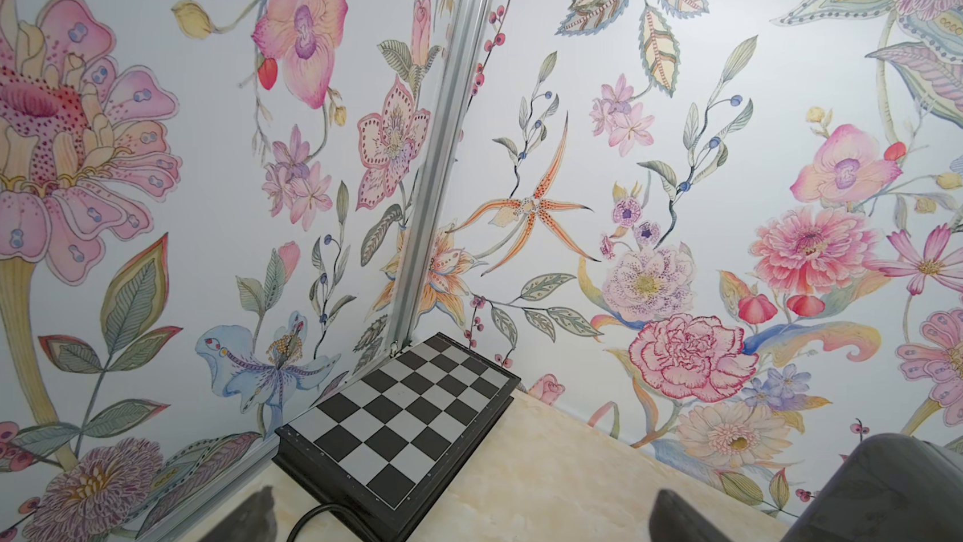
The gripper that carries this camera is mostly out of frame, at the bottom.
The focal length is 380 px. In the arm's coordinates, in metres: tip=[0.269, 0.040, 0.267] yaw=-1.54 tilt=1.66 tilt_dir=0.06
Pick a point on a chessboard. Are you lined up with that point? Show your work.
Chessboard: at (404, 425)
Where the gripper would land if lowered straight down: below the image
Offset right in the image: about -0.009 m
Offset up in the image: about 0.283 m
Image right, in the arm's axes = (cos(yaw), sin(yaw)) = (cos(-1.54), sin(-1.54)) = (0.031, -1.000)
Image up, in the arm's axes = (-sin(yaw), cos(yaw)) = (1.000, 0.031)
Move = offset right * image right + offset up * image up = -0.009 * (0.031, -1.000) + 0.283 * (1.000, 0.031) = (0.283, 0.018) m
New position = tip + move = (0.269, 0.040) + (0.283, 0.018) = (0.552, 0.058) m
Length of the move = sqrt(0.283^2 + 0.018^2) = 0.284 m
Lined up (within 0.02 m)? 0.284 >= 0.02, so no
